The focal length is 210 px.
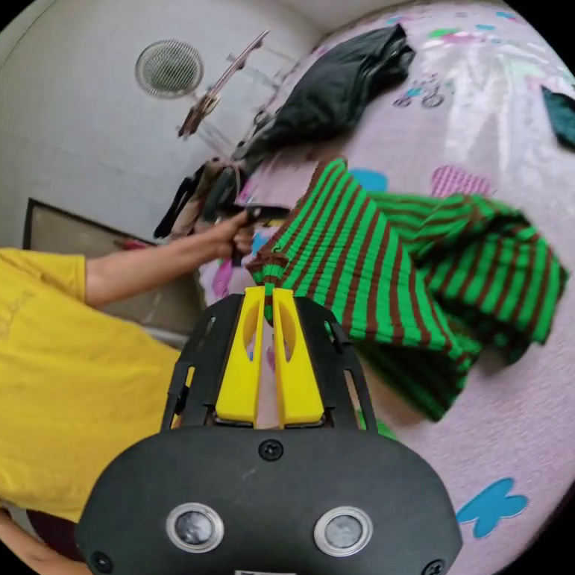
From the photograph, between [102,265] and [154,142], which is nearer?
[102,265]

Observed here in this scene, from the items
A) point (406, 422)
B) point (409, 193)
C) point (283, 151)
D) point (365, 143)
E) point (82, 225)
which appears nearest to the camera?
point (406, 422)

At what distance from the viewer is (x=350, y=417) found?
0.193ft

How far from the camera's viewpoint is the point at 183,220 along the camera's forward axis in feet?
3.316

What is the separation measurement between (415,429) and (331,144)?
68.9 centimetres

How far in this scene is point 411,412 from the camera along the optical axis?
0.221 meters

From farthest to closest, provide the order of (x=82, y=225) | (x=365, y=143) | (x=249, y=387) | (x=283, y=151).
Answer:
(x=82, y=225) → (x=283, y=151) → (x=365, y=143) → (x=249, y=387)

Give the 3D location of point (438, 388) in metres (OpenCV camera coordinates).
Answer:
(0.180, 0.116, 0.194)

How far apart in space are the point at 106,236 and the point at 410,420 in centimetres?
192.1

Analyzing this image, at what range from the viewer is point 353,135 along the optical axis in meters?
0.475

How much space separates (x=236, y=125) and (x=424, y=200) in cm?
168.7

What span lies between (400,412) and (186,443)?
0.289 meters

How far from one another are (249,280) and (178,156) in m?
1.263

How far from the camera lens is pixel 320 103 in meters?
0.461

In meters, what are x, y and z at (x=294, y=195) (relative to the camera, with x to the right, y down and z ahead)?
(0.027, -0.275, 0.598)

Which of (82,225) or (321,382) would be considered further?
(82,225)

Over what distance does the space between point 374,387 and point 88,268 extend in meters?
0.584

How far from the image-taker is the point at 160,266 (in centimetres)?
40.2

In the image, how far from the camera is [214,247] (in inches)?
17.33

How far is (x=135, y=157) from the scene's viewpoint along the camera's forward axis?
1.036 metres

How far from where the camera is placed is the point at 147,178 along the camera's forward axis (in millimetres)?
1167

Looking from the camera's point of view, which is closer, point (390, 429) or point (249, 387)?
point (249, 387)

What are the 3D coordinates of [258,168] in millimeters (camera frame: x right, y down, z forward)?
(-127, -563, 897)
